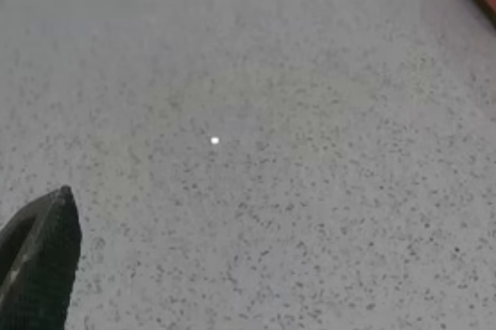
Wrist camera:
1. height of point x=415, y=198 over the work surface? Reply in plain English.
It's 0.0 centimetres up.
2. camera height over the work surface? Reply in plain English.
The camera is at 25.9 centimetres.
